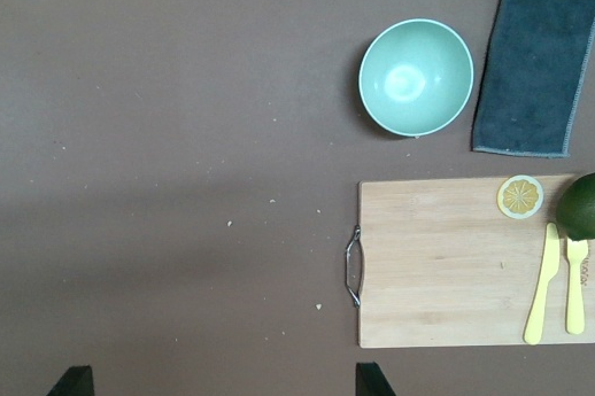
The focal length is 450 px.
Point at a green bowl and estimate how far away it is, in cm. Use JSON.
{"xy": [417, 72], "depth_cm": 55.3}
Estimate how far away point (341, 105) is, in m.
0.58
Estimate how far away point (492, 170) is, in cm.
58.6
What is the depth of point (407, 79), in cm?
55.8
